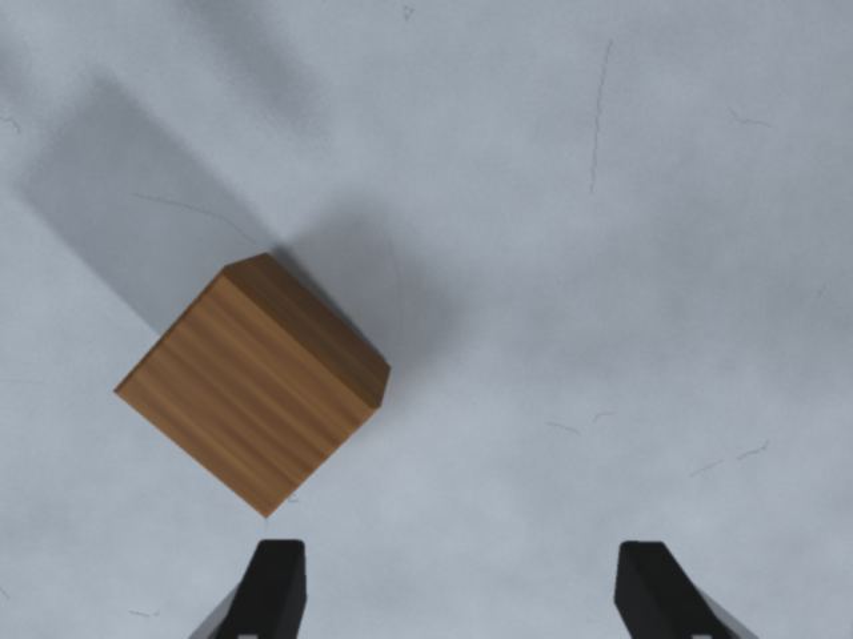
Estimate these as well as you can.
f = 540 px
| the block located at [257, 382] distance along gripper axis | 3.4 cm. |
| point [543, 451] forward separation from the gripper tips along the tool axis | 6.7 cm. |
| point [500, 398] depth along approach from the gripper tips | 6.7 cm. |
